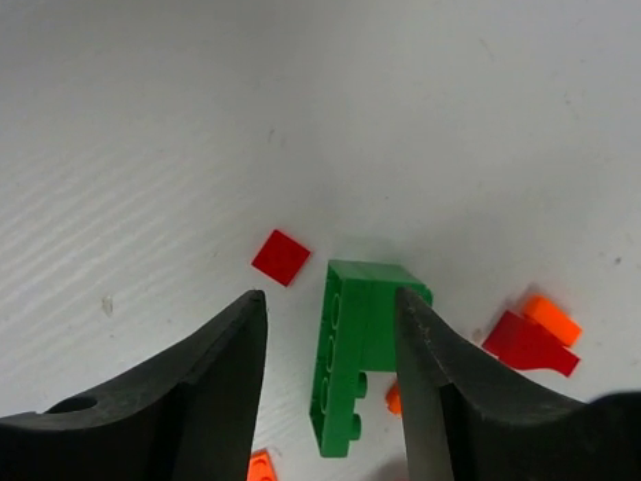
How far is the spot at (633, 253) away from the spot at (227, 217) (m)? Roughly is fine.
approx. 0.17 m
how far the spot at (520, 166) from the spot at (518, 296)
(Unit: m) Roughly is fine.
approx. 0.05 m
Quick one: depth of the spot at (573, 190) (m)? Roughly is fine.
approx. 0.22 m
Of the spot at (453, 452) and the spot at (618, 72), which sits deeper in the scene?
the spot at (618, 72)
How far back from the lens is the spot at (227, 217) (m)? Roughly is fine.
approx. 0.20 m
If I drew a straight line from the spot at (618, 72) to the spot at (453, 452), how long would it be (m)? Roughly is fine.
approx. 0.21 m
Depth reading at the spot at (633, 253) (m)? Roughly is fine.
approx. 0.23 m
